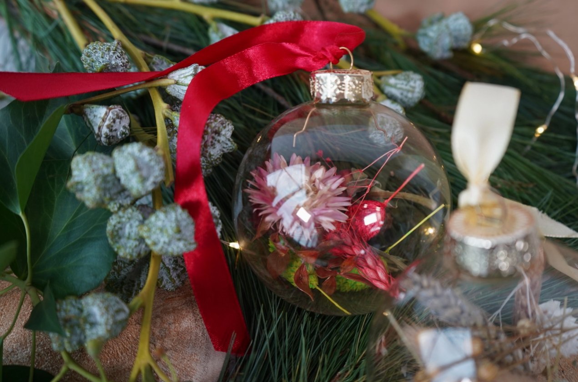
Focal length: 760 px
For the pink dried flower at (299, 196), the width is 3.8 cm.
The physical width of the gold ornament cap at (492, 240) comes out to 2.8 cm.
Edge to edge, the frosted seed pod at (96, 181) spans 1.7 cm.
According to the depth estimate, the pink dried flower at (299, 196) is 27.6 cm from the camera.
